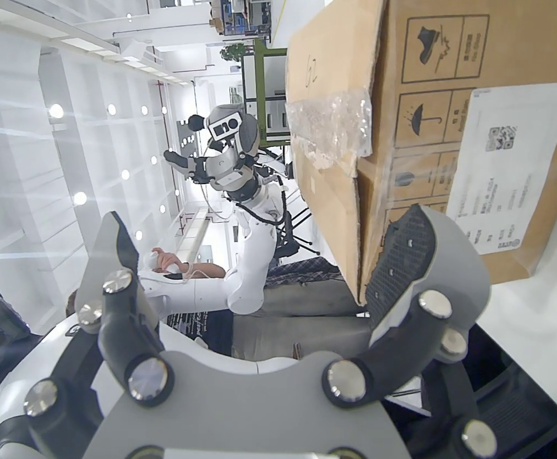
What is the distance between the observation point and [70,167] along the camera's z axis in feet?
14.745

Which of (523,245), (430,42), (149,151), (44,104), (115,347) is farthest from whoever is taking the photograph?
(149,151)

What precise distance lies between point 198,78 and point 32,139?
4.234m

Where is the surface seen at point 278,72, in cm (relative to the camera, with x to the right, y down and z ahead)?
(-1.1, -113.9, 179.1)

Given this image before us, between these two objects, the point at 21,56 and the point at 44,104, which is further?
the point at 44,104

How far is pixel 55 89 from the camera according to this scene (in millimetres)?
4122

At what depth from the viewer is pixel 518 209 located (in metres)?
0.198

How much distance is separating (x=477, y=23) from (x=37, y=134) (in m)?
5.763

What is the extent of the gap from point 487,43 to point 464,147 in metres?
0.059

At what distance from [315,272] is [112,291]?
1.023 meters

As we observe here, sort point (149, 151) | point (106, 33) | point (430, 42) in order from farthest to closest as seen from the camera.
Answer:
point (149, 151)
point (106, 33)
point (430, 42)

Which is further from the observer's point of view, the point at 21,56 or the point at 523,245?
the point at 21,56

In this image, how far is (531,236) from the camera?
8.42 inches

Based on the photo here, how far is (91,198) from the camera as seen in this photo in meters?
4.714

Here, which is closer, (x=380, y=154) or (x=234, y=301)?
(x=380, y=154)

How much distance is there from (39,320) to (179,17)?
6.366 meters

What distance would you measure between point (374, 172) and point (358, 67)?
6.6 centimetres

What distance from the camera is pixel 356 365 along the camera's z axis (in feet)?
0.213

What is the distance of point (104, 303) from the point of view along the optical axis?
0.248ft

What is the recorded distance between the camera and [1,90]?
3.254 meters

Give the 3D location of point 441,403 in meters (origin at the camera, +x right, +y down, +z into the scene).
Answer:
(0.042, 0.045, 0.072)

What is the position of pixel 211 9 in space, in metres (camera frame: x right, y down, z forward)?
(-1.377, -4.502, 4.715)

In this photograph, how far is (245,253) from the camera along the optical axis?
57.7 cm
